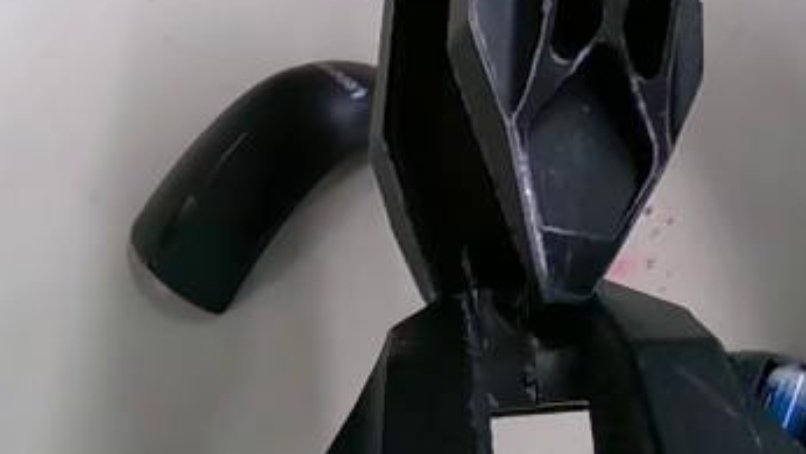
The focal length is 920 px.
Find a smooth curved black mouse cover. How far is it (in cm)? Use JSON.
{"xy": [248, 192], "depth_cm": 29.2}
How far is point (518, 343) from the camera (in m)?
0.09
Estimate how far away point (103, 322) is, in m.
0.30
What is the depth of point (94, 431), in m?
0.27
